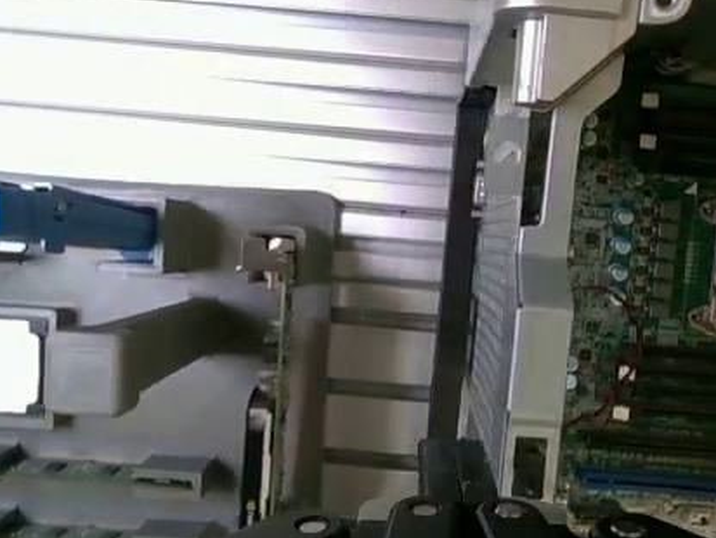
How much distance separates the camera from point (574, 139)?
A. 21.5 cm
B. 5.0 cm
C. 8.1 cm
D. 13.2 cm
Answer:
A
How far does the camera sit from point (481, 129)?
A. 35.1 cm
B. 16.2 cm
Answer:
A
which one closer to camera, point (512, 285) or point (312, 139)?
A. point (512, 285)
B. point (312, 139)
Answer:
A
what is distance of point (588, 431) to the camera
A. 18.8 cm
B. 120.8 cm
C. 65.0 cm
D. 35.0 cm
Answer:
D
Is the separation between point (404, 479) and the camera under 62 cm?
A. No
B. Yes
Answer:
B
